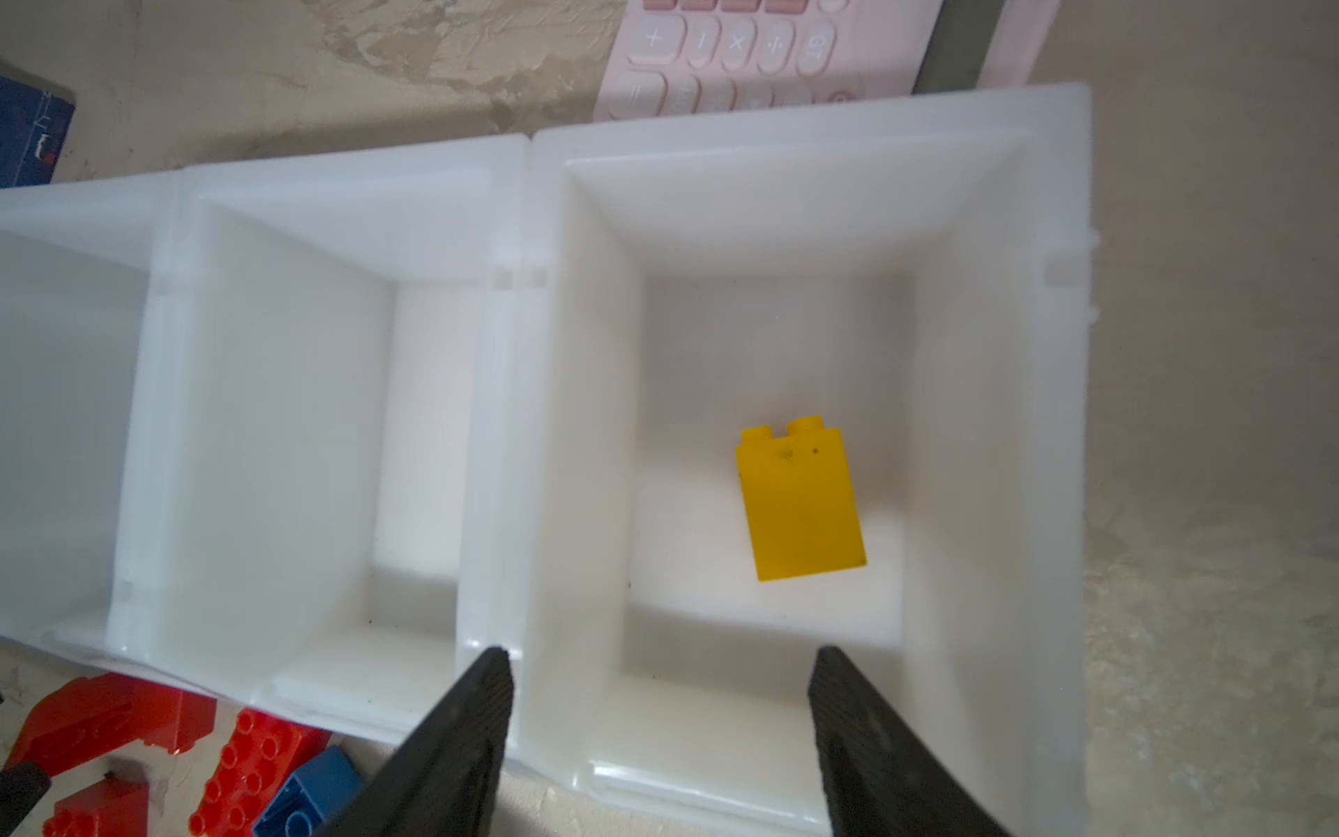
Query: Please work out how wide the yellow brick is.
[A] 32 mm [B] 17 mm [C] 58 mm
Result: A
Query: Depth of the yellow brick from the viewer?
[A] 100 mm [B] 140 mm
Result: B
